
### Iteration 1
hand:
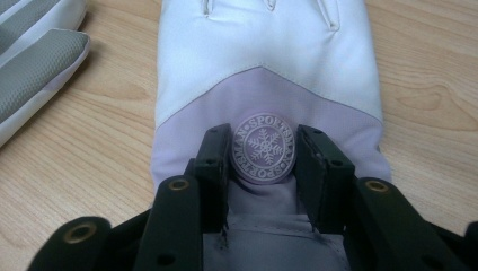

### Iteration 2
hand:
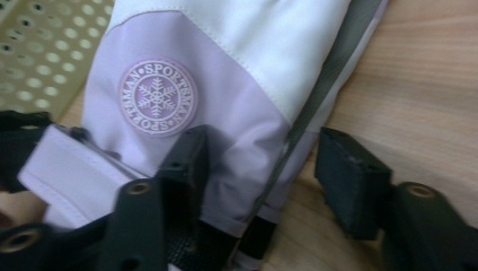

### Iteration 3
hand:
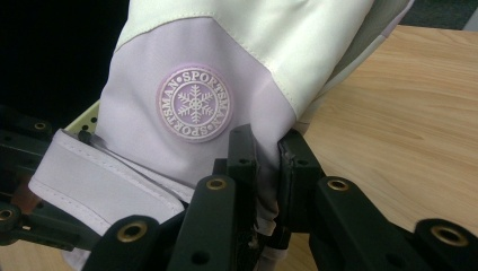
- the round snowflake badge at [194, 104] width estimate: 3.0 cm
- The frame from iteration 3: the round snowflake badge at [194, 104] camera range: 10.2 cm
